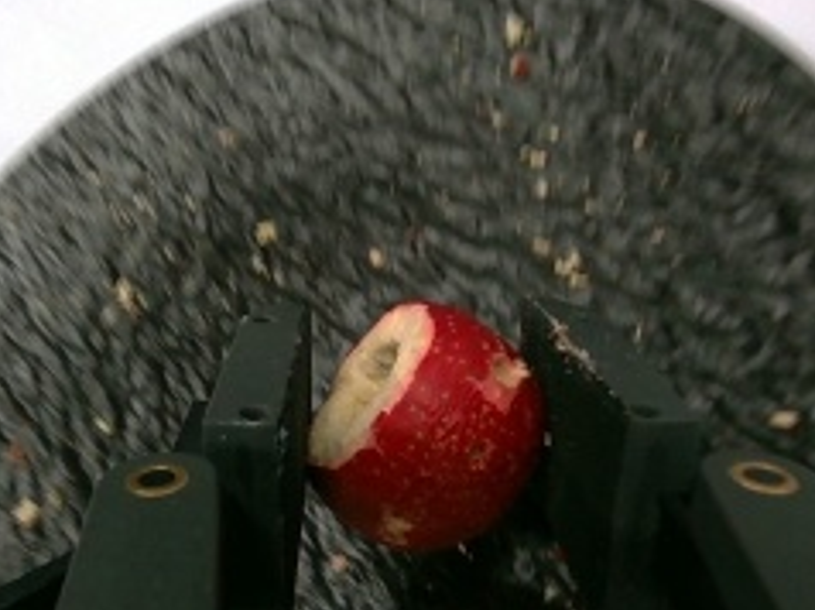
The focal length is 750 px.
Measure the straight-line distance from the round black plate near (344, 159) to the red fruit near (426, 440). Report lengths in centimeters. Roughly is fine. Approximately 10 centimeters.
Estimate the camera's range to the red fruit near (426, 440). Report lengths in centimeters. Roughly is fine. Approximately 8 centimeters.
